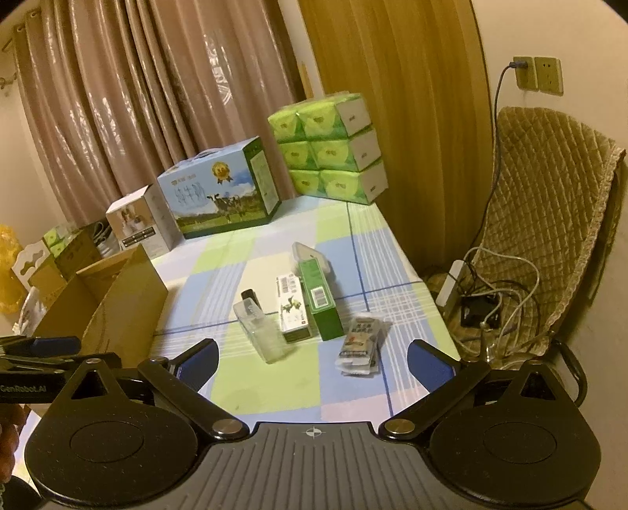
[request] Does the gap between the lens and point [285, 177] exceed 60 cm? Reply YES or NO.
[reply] YES
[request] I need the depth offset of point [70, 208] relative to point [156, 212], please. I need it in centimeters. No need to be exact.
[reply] 83 cm farther.
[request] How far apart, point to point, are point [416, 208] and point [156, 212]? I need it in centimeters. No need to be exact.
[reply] Somewhere around 77 cm.
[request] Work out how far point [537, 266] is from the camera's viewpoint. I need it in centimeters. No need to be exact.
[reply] 58 cm or so.
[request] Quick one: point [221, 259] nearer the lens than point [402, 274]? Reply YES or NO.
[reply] NO
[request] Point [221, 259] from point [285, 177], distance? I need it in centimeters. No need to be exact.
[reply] 34 cm or so.
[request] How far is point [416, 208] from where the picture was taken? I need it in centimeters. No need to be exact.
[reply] Its depth is about 86 cm.
